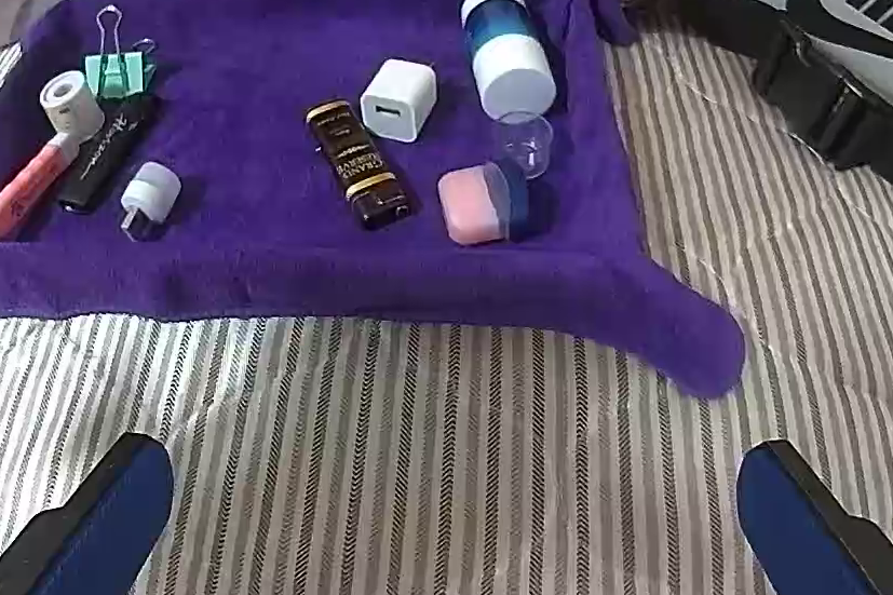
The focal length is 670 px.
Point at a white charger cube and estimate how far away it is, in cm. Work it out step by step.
Location: (397, 98)
Endpoints: (379, 137), (417, 63)
Size in the image = √((417 - 379)² + (137 - 63)²) = 83 px
Physical size ≈ 4.0 cm
Distance = focal length · physical size / size in the image = 670 · 4.0 / 83 = 32.3 cm
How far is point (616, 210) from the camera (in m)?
0.246
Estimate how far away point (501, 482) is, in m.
0.222
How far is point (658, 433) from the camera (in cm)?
22.9
